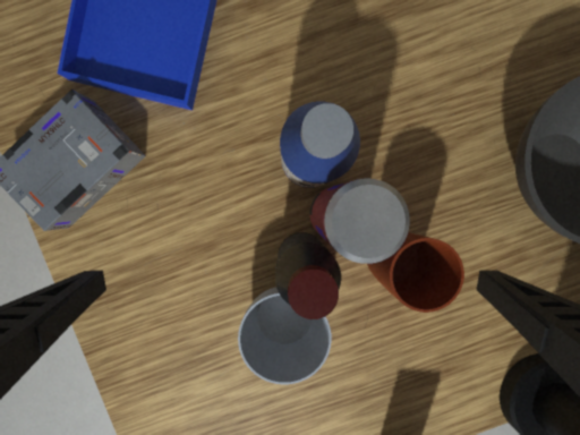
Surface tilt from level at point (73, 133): 0 deg
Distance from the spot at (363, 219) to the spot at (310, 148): 5.3cm
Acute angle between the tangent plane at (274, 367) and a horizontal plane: 84 deg
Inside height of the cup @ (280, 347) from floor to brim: 5.5cm
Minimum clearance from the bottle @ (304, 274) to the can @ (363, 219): 0.4cm
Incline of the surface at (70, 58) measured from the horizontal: 87 deg
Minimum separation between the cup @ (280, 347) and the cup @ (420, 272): 5.6cm
